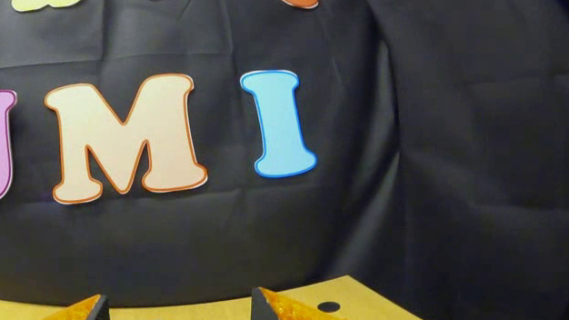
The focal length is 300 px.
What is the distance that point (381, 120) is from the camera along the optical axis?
918mm

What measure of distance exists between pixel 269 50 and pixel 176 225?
0.589 m

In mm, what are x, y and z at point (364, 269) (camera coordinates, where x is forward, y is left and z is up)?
(856, -283, -378)

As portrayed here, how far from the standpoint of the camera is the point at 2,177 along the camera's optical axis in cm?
40.6

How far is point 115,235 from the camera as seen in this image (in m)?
0.547

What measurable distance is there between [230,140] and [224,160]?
0.058 meters

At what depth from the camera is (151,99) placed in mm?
607

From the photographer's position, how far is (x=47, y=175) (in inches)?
18.74

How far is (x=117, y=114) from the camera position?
0.568 meters

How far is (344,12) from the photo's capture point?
954 mm

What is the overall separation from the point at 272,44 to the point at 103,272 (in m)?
0.828

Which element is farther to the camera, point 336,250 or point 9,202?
point 336,250

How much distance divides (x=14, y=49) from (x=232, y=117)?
1.956ft

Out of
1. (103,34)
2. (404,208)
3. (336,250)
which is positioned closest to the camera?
(103,34)

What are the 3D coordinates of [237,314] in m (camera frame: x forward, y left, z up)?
(0.580, 0.078, -0.399)

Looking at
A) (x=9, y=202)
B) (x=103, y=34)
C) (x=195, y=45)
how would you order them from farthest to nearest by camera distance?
1. (x=195, y=45)
2. (x=103, y=34)
3. (x=9, y=202)

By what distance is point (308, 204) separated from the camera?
2.502ft

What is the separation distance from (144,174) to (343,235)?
1.945ft

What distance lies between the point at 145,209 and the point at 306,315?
0.567 m

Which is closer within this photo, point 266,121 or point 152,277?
point 152,277

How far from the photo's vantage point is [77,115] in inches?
20.12

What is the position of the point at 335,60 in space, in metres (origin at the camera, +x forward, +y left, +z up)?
(0.879, -0.186, 0.350)

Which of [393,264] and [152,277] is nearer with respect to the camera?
[152,277]
